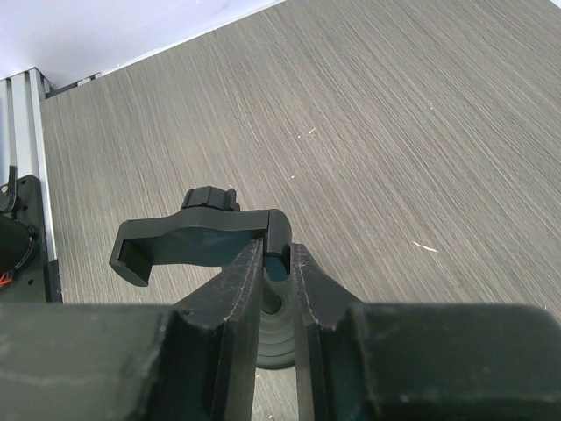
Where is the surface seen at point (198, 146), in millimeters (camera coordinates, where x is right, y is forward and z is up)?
(-104, 430, 79)

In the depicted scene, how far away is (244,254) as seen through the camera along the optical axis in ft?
0.41

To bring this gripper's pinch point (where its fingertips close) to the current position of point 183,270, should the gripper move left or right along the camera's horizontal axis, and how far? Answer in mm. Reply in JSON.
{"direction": "left", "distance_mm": 102}

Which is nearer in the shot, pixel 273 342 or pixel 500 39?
pixel 273 342

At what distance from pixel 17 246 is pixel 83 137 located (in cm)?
17.0

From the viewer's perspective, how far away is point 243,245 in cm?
14.9

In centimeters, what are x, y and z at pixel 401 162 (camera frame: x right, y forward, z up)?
(13.4, 38.1, 5.3)

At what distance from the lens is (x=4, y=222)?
0.36 metres

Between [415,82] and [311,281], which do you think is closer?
[311,281]

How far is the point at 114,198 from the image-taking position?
0.41 m

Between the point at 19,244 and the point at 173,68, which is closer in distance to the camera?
the point at 19,244

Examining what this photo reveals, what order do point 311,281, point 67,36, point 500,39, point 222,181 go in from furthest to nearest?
point 67,36, point 500,39, point 222,181, point 311,281

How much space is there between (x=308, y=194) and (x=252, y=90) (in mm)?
173

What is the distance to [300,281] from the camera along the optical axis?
0.10 m

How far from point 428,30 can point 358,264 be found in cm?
34.0

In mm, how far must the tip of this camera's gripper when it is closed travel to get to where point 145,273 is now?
65

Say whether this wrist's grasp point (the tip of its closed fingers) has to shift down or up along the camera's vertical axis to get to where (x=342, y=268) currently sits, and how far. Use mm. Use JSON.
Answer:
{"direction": "down", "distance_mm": 41}

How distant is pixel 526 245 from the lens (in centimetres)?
32.7

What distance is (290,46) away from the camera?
0.48 meters

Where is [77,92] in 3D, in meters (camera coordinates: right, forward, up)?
(-0.303, 0.504, 0.174)

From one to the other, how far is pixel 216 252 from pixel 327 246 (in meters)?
0.21

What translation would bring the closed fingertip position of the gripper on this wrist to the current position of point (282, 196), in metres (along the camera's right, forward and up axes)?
(0.004, 0.235, 0.033)

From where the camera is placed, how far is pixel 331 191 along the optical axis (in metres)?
0.38

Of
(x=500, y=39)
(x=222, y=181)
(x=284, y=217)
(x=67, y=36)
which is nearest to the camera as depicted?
(x=284, y=217)

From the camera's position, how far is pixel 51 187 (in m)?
0.44

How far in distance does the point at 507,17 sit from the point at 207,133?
421mm

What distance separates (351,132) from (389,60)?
12.5cm
